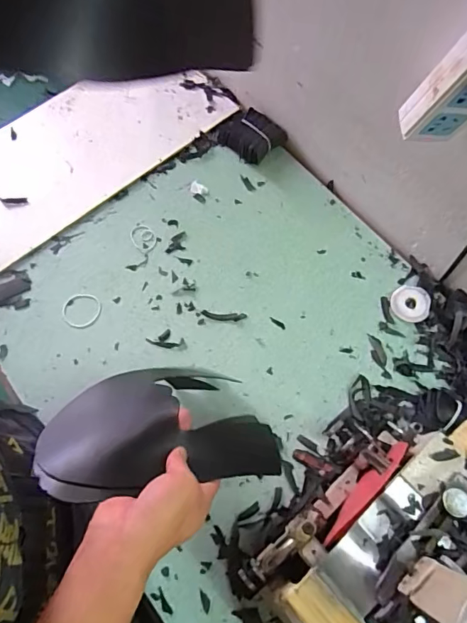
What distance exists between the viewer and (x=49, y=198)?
68.7 cm

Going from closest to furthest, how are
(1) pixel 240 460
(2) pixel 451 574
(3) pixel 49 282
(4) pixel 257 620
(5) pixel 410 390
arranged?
(2) pixel 451 574
(1) pixel 240 460
(4) pixel 257 620
(5) pixel 410 390
(3) pixel 49 282

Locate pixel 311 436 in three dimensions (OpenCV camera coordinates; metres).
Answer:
(0.098, 0.157, 0.570)

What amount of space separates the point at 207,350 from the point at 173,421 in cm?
17.6

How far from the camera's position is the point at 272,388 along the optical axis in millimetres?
594

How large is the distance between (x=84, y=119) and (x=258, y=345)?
463 mm

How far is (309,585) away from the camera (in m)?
0.40

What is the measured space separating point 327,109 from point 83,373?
47.7 centimetres

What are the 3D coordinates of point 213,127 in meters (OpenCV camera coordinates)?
(-0.031, -0.297, 0.732)

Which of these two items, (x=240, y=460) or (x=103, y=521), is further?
(x=240, y=460)

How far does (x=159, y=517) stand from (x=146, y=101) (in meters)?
0.64

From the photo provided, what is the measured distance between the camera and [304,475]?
21.76 inches

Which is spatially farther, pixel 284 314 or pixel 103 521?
pixel 284 314

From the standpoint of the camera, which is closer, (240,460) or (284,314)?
(240,460)

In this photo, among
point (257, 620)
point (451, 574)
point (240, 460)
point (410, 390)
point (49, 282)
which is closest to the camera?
point (451, 574)

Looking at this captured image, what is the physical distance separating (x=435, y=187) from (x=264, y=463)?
14.82 inches

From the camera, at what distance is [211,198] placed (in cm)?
69.3

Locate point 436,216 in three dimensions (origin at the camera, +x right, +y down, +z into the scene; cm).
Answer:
(25.4, -11.9, 56.8)

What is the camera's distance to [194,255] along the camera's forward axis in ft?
2.17

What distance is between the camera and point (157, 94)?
74.6cm

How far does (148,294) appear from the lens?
642 millimetres

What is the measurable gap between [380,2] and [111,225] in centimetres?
44.2

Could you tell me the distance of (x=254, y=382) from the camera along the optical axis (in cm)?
59.7
